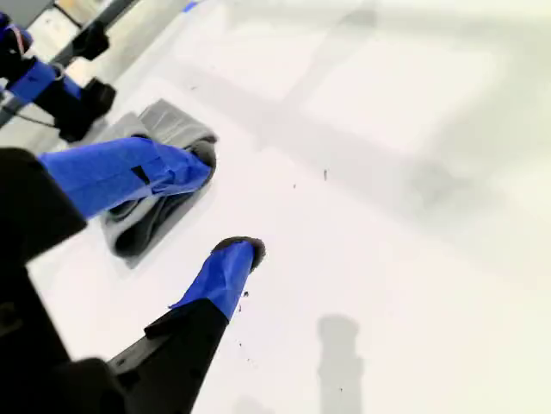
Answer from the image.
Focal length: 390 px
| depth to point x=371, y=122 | 0.22 meters. |
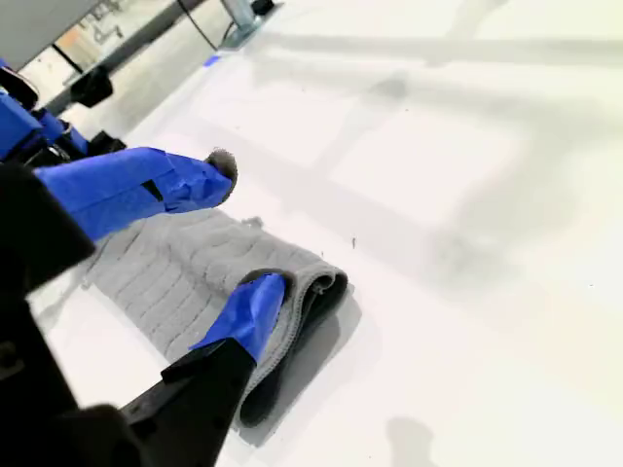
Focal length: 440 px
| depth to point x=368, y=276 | 0.24 meters. |
